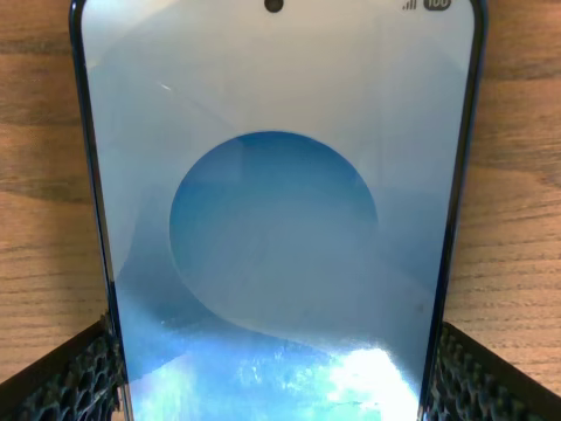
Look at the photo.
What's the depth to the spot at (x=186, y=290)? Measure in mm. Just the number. 84
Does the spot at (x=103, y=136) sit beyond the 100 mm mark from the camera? no
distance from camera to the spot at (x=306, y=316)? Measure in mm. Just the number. 85
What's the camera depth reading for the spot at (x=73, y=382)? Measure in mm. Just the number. 78
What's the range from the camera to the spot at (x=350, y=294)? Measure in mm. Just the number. 84
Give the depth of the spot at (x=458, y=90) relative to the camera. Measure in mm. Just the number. 71
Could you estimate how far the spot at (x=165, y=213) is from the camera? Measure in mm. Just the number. 78
